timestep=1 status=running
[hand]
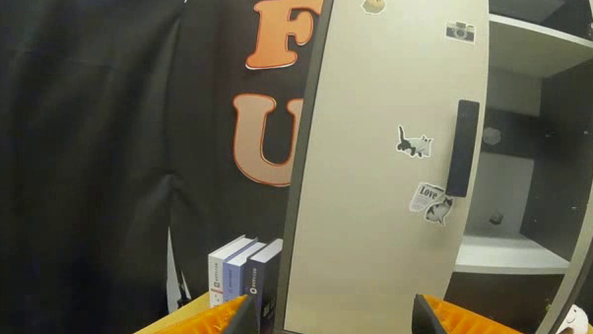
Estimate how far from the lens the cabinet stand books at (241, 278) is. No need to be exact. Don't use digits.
fifty-seven centimetres
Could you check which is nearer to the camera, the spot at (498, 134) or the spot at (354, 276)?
the spot at (354, 276)
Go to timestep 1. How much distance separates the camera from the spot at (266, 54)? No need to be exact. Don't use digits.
one hundred seven centimetres
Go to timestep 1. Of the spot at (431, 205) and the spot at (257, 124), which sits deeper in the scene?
the spot at (257, 124)
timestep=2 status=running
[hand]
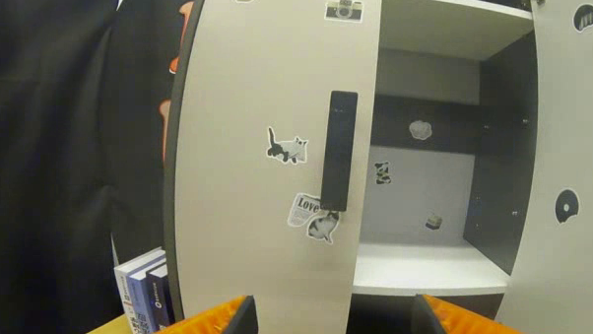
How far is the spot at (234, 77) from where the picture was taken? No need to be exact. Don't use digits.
thirty-nine centimetres
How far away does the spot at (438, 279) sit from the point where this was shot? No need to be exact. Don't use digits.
forty-one centimetres
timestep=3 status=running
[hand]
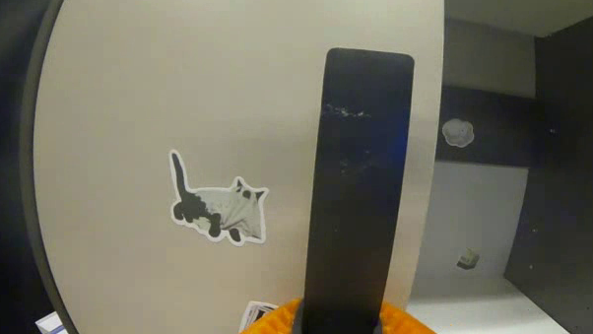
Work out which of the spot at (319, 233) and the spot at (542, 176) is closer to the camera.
the spot at (319, 233)
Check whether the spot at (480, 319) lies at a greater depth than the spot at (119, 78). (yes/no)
yes
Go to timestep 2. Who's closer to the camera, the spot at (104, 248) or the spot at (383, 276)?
the spot at (383, 276)
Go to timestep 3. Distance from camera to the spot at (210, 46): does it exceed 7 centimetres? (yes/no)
yes
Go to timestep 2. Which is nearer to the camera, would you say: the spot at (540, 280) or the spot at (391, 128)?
the spot at (540, 280)
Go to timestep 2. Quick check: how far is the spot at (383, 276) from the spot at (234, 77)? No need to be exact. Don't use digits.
thirty-eight centimetres
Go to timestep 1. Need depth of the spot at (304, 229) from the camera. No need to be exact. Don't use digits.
forty-nine centimetres
